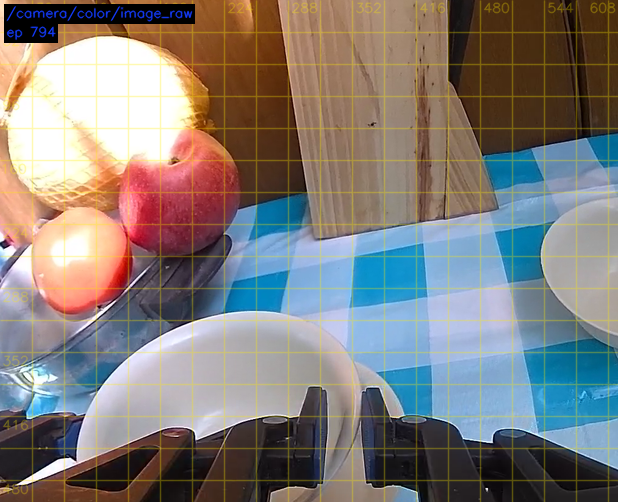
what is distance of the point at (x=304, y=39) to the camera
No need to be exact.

288mm

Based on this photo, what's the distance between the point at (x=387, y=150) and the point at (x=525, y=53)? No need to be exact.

156mm

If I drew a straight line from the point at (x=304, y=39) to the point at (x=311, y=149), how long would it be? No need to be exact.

87mm

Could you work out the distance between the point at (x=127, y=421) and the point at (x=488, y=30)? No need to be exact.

372mm

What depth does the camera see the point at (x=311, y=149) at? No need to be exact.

343mm

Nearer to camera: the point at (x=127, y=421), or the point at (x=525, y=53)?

the point at (x=127, y=421)

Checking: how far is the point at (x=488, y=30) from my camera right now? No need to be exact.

326mm

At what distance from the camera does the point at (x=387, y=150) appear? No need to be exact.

333mm

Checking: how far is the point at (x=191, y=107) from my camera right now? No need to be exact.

343mm

